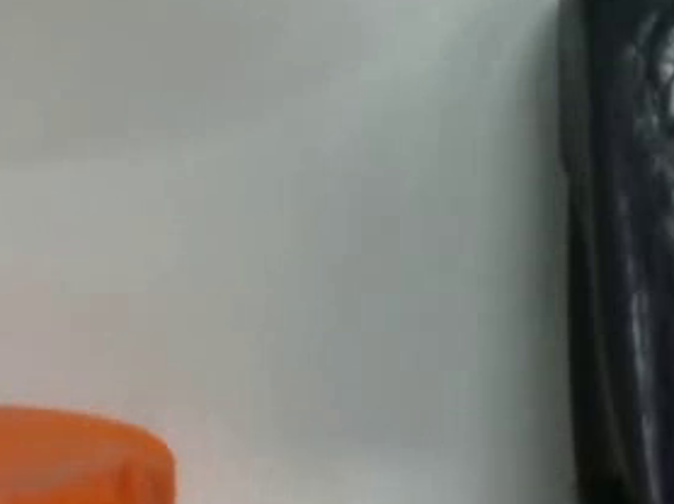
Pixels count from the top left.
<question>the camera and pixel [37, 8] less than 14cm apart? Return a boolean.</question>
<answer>false</answer>
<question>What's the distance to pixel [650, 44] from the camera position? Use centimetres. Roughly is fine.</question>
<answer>Looks like 17cm.</answer>
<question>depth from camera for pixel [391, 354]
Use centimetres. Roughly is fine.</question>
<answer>Roughly 22cm.</answer>
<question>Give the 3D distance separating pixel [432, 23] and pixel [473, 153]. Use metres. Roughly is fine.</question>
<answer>That's roughly 0.02m.</answer>
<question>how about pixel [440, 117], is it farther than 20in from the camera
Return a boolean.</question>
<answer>false</answer>
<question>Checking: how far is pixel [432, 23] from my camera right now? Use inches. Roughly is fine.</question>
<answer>Maybe 9in.</answer>
